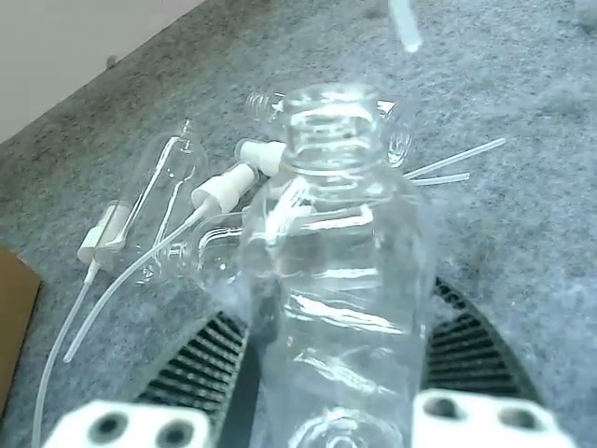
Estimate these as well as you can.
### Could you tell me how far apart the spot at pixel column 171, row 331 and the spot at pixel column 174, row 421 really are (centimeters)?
About 15 cm.

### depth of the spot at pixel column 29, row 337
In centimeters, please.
About 24 cm.

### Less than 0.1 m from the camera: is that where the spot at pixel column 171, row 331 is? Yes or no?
No.

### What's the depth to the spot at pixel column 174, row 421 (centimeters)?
About 8 cm.

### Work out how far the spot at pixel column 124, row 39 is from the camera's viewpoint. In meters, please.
About 0.44 m.

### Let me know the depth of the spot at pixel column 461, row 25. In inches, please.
About 13 in.

